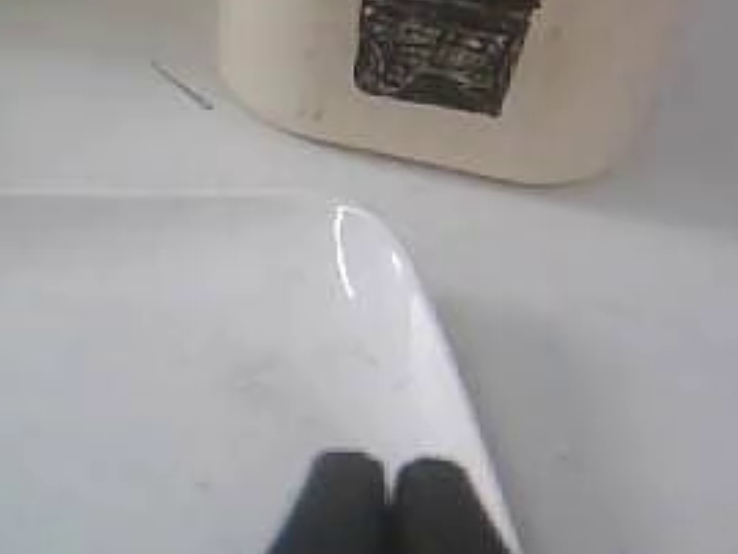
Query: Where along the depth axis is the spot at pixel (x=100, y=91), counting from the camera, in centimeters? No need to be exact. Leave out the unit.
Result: 48
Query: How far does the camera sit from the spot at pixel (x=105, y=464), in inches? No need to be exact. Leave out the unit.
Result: 13
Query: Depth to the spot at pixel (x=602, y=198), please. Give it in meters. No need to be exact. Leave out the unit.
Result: 0.47
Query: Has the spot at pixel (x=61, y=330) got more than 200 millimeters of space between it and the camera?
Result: Yes
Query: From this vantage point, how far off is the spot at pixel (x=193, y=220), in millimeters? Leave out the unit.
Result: 405
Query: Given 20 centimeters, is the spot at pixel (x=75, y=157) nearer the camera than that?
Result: No
